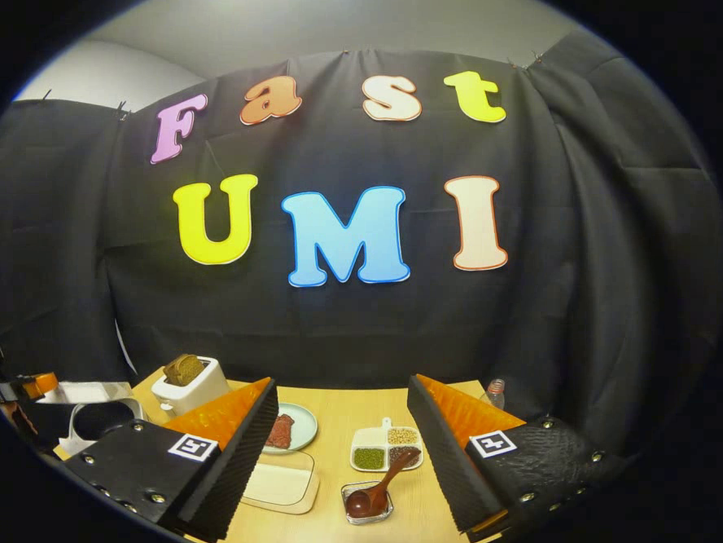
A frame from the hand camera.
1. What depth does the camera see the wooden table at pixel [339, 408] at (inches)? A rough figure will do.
about 23 in
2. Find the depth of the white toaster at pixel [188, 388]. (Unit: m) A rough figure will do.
about 0.43 m
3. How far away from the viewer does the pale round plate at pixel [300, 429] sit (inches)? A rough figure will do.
about 20 in
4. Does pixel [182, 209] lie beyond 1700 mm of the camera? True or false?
false
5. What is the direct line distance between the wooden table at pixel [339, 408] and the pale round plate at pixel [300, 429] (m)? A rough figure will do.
about 0.12 m
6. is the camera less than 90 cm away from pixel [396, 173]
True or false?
true
